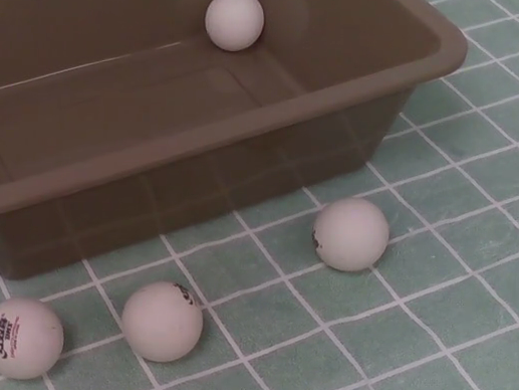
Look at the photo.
Which side of the white table tennis ball at (x=163, y=311) would you tap to send it toward the middle of the picture, left or right?
=> Left.
Which direction of camera yaw, right or left, would take the white table tennis ball at (x=163, y=311) farther from the middle of the image?
=> Right.
Sliding the camera sideways to get the box at (x=91, y=132) out of the shot quickest, which way should it move, right or left?
=> Right.
